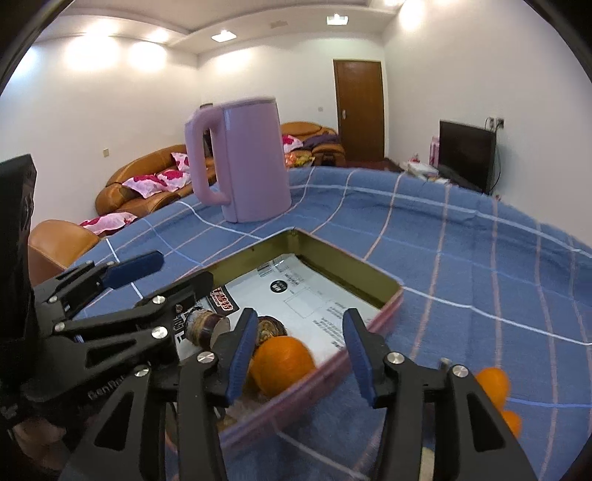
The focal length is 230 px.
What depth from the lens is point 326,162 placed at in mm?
3063

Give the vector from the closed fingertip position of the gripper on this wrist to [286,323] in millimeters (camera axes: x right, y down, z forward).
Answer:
(-12, 28, 75)

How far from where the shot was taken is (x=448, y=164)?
1.51 m

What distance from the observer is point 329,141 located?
126.36 inches

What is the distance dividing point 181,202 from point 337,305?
0.40 m

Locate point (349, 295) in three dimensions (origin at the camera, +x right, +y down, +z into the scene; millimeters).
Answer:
(51, 41, 223)

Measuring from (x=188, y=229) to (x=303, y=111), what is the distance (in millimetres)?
4106

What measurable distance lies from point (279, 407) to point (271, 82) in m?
4.56

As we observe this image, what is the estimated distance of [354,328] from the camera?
96 millimetres

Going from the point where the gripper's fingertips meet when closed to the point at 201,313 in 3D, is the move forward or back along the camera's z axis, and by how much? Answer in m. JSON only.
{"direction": "forward", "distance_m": 0.045}

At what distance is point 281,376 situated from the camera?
0.405ft

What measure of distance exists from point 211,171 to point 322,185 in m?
2.76

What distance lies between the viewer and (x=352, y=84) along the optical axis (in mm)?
3202

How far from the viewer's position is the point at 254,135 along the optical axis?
0.33 metres

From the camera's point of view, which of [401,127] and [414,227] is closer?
[414,227]

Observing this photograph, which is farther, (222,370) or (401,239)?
(401,239)

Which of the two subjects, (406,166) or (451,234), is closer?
(451,234)

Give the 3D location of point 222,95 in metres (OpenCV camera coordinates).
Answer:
(-1.476, -3.070, 3.420)

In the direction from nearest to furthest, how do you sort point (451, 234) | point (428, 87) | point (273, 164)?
point (451, 234) < point (273, 164) < point (428, 87)

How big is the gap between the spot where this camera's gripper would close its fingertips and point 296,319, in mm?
82

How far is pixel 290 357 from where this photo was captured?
13.1 centimetres

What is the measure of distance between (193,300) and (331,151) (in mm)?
3290

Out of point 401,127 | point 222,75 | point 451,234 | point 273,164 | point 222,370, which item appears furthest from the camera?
point 222,75

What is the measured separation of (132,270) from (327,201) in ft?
1.11

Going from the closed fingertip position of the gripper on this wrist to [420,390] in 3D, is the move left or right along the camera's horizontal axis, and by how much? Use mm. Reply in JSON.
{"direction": "right", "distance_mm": 37}

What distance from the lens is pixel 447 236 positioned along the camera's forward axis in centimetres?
28.1

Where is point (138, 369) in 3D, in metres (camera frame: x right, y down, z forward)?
(-0.060, 0.043, 0.061)
